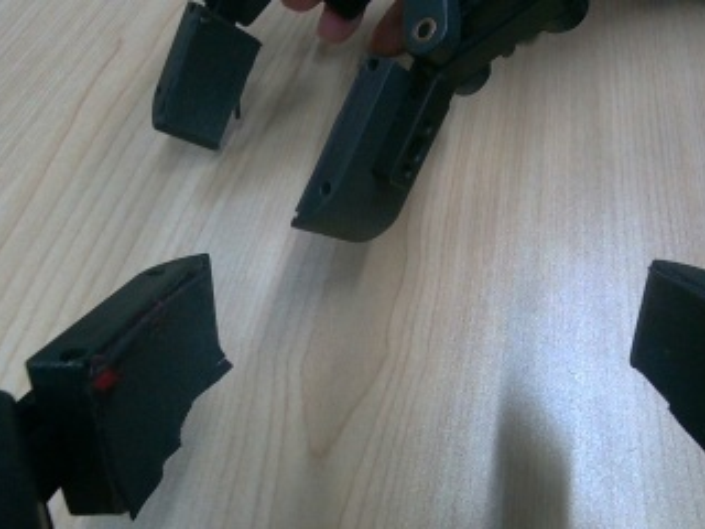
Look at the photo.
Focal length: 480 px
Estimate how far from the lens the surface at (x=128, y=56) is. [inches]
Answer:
8.2 in.
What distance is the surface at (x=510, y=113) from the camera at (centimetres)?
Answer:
17.7 cm.
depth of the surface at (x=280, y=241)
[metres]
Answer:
0.156 m.
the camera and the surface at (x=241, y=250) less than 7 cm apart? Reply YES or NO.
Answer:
NO.
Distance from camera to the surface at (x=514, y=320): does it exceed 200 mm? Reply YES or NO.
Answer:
NO.
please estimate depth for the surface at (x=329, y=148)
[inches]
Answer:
4.0 in.
